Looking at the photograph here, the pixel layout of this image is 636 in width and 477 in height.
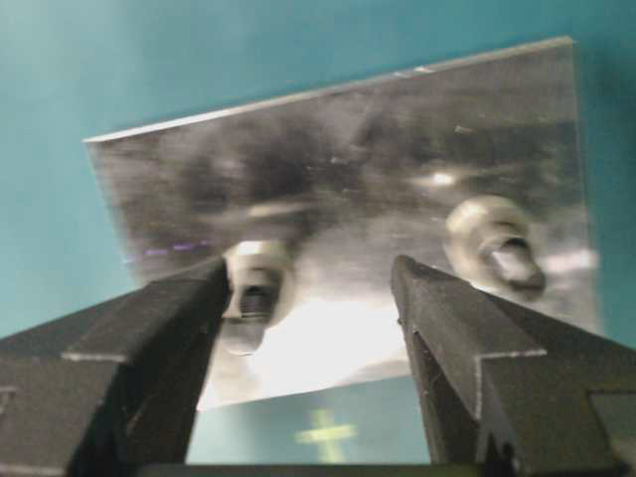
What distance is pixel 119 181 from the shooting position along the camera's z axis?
205 millimetres

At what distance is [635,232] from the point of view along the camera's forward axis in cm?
23.3

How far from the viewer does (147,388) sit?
0.10m

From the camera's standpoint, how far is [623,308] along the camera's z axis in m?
0.24

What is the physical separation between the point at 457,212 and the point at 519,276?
0.129 ft

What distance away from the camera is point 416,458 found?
0.27m

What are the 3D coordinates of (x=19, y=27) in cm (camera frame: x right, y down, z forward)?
(-9.8, -7.4, 21.5)

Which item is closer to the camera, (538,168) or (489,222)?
(489,222)

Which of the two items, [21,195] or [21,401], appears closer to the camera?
[21,401]

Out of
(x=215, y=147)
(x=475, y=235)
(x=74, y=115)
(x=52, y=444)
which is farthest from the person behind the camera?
(x=74, y=115)

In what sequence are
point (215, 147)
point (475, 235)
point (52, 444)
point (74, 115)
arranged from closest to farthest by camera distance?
point (52, 444) < point (475, 235) < point (215, 147) < point (74, 115)

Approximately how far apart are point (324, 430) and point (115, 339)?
0.582 ft

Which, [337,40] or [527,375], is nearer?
[527,375]

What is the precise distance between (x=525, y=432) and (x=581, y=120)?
17.1 centimetres

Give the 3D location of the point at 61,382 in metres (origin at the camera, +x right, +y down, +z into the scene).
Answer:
(-0.032, 0.017, 0.083)

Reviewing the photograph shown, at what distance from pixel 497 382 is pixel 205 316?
6.7 centimetres

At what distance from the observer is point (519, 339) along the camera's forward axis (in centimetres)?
9.5

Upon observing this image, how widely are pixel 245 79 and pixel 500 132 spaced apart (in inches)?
3.37

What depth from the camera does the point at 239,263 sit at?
196 mm

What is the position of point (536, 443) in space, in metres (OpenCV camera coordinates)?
(0.027, 0.023, 0.078)

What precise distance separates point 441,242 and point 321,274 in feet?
0.13

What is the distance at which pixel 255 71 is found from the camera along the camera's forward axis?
0.714 ft

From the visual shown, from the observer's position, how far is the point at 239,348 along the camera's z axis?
0.17m
